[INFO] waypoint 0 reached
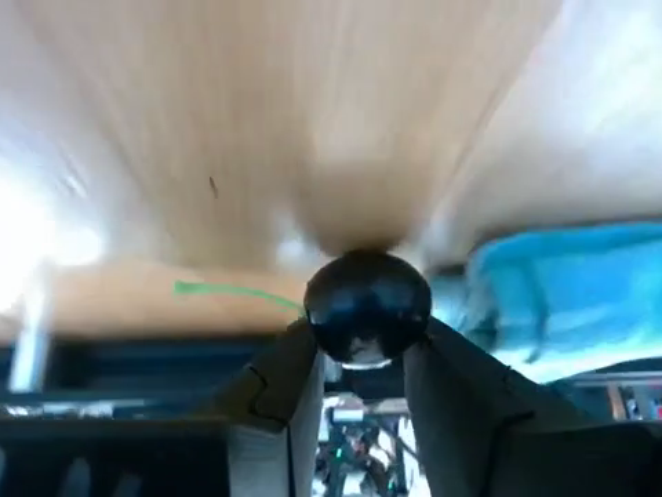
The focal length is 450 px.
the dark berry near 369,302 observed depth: 9.0 centimeters
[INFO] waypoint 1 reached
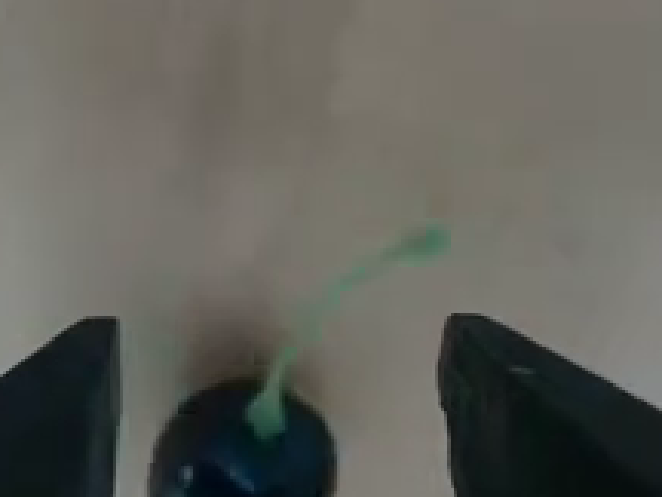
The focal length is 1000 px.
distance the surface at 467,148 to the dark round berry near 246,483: 5.2 centimeters
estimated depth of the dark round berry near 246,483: 12.9 centimeters
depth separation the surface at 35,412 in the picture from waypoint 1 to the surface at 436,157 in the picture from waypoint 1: 5.7 centimeters
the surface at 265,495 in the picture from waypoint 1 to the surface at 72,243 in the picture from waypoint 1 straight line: 4.2 centimeters
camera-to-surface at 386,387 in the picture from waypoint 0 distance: 17.6 centimeters
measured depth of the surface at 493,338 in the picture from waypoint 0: 10.9 centimeters
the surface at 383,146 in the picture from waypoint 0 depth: 6.8 centimeters
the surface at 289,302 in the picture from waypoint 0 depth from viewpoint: 13.6 centimeters
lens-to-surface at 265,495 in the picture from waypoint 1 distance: 12.9 centimeters
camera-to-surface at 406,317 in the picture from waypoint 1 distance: 14.4 centimeters
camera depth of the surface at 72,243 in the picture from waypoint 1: 13.3 centimeters
